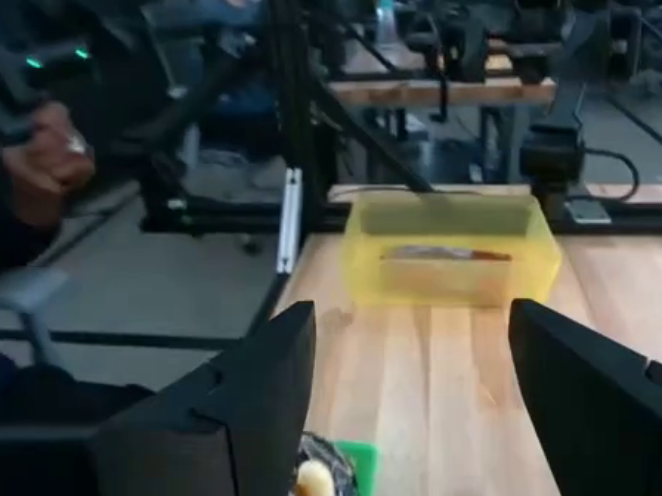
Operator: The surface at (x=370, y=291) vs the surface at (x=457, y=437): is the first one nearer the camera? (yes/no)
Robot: no
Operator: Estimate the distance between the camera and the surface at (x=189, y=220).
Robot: 809 millimetres
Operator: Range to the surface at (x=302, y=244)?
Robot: 730 millimetres
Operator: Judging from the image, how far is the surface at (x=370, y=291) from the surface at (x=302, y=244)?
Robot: 191 millimetres
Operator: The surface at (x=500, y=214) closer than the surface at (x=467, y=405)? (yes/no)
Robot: no
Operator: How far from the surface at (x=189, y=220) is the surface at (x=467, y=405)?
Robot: 549 millimetres
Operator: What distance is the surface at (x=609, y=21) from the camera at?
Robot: 394 millimetres
